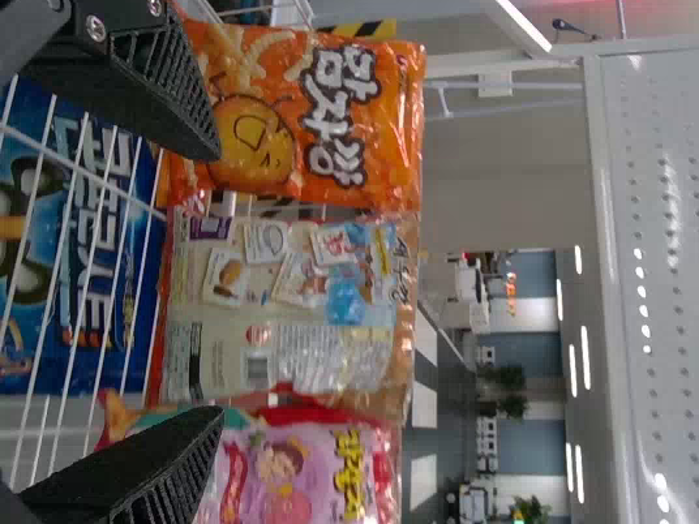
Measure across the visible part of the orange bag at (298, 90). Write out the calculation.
True size: about 13.8 cm
Endpoints: (293, 197), (301, 32)
Size in pixels = sqrt((301 - 293)^2 + (197 - 32)^2) = 165 px
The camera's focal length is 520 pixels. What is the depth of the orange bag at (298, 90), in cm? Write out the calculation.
Distance = focal length * true size / size in pixels = 520 * 13.8 / 165 = 43.5 cm
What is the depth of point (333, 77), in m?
0.431
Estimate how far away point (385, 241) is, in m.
0.411
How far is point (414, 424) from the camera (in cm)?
600.1
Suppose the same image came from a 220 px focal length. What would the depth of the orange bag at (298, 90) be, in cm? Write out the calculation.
Distance = focal length * true size / size in pixels = 220 * 13.8 / 165 = 18.4 cm
